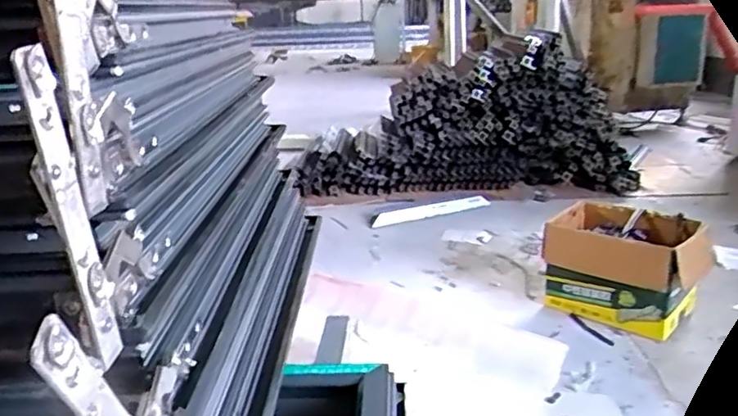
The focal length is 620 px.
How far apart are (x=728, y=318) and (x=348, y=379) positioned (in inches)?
45.59

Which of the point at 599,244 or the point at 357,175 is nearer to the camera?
the point at 599,244

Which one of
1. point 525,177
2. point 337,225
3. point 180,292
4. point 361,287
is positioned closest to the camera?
point 180,292

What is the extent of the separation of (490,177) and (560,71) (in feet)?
1.690

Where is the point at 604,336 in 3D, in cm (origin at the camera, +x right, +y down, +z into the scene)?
(56.5, 31.0, 149.5)

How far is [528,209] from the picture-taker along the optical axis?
2.492 m

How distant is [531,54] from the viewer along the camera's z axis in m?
2.353

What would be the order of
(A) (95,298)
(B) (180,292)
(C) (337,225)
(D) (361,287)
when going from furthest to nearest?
(C) (337,225)
(D) (361,287)
(B) (180,292)
(A) (95,298)

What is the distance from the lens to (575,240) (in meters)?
1.528

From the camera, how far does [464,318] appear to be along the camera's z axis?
1.652 m

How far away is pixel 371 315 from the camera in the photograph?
1.643m

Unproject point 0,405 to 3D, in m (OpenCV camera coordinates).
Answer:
(-0.208, 0.111, 0.351)

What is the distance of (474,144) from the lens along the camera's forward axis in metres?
2.548

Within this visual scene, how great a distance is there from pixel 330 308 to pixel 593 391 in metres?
0.682

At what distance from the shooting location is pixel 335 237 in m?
2.197

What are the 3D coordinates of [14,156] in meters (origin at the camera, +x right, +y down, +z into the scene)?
(-0.179, -0.026, 0.314)

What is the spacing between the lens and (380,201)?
8.255 feet

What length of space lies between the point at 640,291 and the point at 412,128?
1.277 meters

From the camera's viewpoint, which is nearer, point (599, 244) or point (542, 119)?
point (599, 244)

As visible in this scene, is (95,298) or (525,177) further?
(525,177)

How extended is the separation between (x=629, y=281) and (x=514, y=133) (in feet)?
3.860

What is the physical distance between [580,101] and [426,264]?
100.5cm

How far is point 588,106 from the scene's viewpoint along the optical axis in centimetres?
245.7
